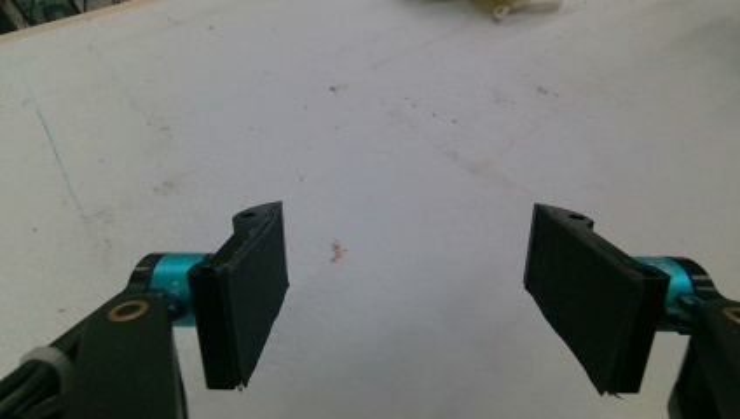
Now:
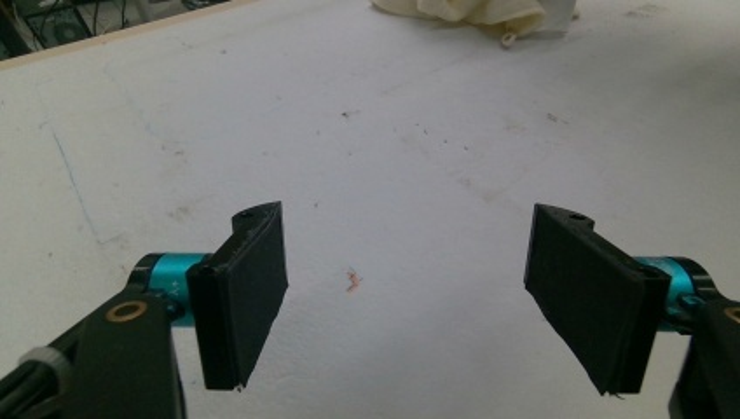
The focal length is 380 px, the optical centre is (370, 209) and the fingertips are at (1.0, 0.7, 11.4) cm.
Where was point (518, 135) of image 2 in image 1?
[507, 108]
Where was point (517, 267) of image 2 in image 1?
[511, 253]
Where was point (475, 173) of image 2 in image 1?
[463, 146]
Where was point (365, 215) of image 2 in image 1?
[351, 188]
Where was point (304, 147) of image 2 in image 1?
[291, 121]
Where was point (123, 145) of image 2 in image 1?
[108, 122]
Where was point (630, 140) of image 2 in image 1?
[622, 112]
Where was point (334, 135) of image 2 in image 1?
[321, 109]
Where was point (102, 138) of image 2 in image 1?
[86, 115]
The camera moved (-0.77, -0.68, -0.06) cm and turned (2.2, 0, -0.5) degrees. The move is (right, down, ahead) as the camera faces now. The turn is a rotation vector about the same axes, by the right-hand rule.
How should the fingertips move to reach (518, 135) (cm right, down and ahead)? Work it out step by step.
Same point in image 1: (507, 108)
Lens distortion: small
Corrected for the turn = (507, 108) rotated by (-2.2, 0, 0.5) degrees = (507, 125)
Parallax in x = 507 - 518 = -11 px
Pixels from centre = 507 - 370 = 137 px
Depth = (focal length × move right - pixels from centre × move ahead) / parallax = (380 × (-0.77) - 137 × (-0.06)) / (-11) = (-292.6 - (-8.22)) / (-11) = -284.38 / (-11) = 25.9 cm
Right of the camera = (x - centre x) × depth / focal length = (518 - 370) × 25.9 / 380 = 10.1 cm
Down from the camera = (y - centre y) × depth / focal length = (135 - 209) × 25.9 / 380 = -5.0 cm
From the fingertips = (right, down, depth) - fingertips = (10.1, -5.0, 25.9) - (1.0, 0.7, 11.4) = (9.1, -5.7, 14.5) cm
Is that point where the fingertips would close? no
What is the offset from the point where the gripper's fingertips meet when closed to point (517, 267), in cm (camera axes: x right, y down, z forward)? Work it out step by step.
Same point in image 1: (511, 253)
Lens distortion: small
Corrected for the turn = (511, 253) rotated by (-2.2, 0, 0.5) degrees = (511, 269)
Parallax in x = 511 - 517 = -6 px, too small to triangulate
Depth by eye ≈ 18.5 cm
Right of the camera = (x - centre x) × depth / focal length = (517 - 370) × 18.5 / 380 = 7.2 cm
Down from the camera = (y - centre y) × depth / focal length = (267 - 209) × 18.5 / 380 = 2.8 cm
From the fingertips = (right, down, depth) - fingertips = (7.2, 2.8, 18.5) - (1.0, 0.7, 11.4) = (6.2, 2.1, 7.1) cm
Is that point where the fingertips would close? no
